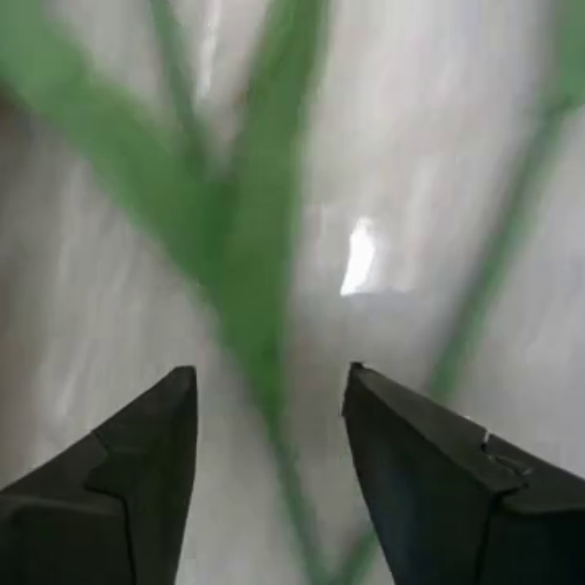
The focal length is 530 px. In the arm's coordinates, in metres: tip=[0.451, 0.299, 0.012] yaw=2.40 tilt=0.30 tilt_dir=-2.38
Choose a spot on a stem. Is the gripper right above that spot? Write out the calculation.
Stem: pixel (288, 488)
Going straight down, the gripper lands at: (274, 385)
Offset right in the image: about 0.003 m
Offset up in the image: about -0.023 m
Image right, in the arm's axes = (cos(yaw), sin(yaw)) = (cos(2.40), sin(2.40)) = (-0.737, 0.675)
Image up, in the arm's axes = (-sin(yaw), cos(yaw)) = (-0.675, -0.737)
Move = offset right * image right + offset up * image up = 0.003 * (-0.737, 0.675) + (-0.023) * (-0.675, -0.737) = (0.013, 0.019) m
Goal = tip + move = (0.451, 0.299) + (0.013, 0.019) = (0.464, 0.318) m
Length of the move = sqrt(0.013^2 + 0.019^2) = 0.023 m
Lined up (within 0.02 m)? 0.023 >= 0.02, so no
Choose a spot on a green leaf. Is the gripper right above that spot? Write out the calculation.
Green leaf: pixel (239, 244)
Going straight down, the gripper lands at: (274, 385)
Offset right in the image: about -0.007 m
Offset up in the image: about 0.030 m
Image right, in the arm's axes = (cos(yaw), sin(yaw)) = (cos(2.40), sin(2.40)) = (-0.737, 0.675)
Image up, in the arm's axes = (-sin(yaw), cos(yaw)) = (-0.675, -0.737)
Move = offset right * image right + offset up * image up = -0.007 * (-0.737, 0.675) + 0.030 * (-0.675, -0.737) = (-0.015, -0.027) m
Goal = tip + move = (0.451, 0.299) + (-0.015, -0.027) = (0.436, 0.272) m
Length of the move = sqrt((-0.015)^2 + (-0.027)^2) = 0.031 m
Lined up (within 0.02 m)? 0.031 >= 0.02, so no
